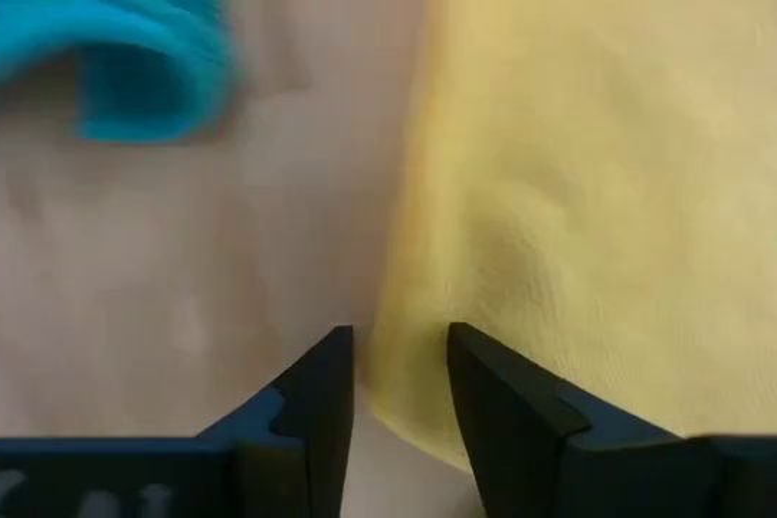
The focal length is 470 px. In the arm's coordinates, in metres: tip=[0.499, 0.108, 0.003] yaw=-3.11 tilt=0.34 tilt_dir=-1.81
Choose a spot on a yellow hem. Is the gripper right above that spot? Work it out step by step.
Yellow hem: at (397, 382)
Spot straight below the gripper: (398, 345)
Offset right in the image ≈ -0.001 m
Offset up in the image ≈ -0.008 m
Image right, in the arm's axes = (cos(yaw), sin(yaw)) = (cos(-3.11), sin(-3.11)) = (-1.000, -0.032)
Image up, in the arm's axes = (-sin(yaw), cos(yaw)) = (0.032, -1.000)
Move = offset right × image right + offset up × image up = -0.001 × (-1.000, -0.032) + (-0.008) × (0.032, -1.000) = (0.001, 0.008) m
Target = tip + move = (0.499, 0.108) + (0.001, 0.008) = (0.500, 0.116) m
Distance to move = √(0.001² + 0.008²) = 0.008 m
Lined up (within 0.02 m)? 0.008 < 0.02, so yes
